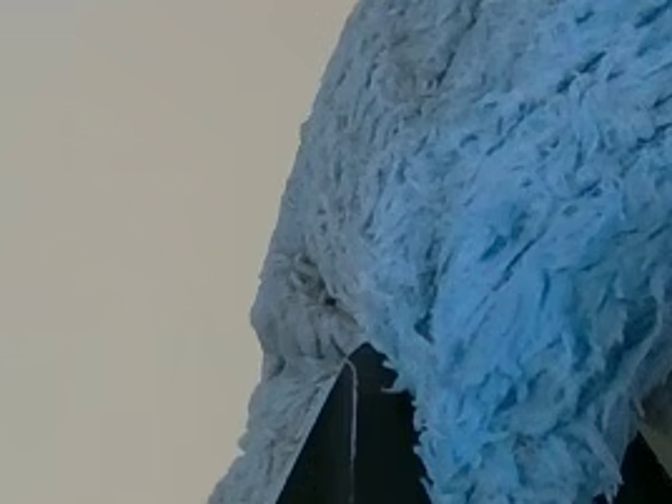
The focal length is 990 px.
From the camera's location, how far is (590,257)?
80mm

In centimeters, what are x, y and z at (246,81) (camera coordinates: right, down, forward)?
(-2.0, -3.8, 22.5)

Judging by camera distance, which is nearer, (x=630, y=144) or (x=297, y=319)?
(x=630, y=144)

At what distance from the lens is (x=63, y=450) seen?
0.204 metres

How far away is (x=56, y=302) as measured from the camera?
219 millimetres

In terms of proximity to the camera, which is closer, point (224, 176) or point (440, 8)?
point (440, 8)

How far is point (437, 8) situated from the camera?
0.359 ft

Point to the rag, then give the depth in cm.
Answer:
(598, 246), 8.0 cm

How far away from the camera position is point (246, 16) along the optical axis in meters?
0.232

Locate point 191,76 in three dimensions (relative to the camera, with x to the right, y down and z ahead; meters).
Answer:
(-0.033, -0.040, 0.230)

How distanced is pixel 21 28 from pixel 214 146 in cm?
7.0

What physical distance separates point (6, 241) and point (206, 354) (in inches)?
2.41

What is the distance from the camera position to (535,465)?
77 millimetres

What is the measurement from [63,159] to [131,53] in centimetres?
3.0

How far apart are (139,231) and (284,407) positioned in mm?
106

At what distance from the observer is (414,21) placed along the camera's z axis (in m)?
0.112

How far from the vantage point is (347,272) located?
0.109 meters
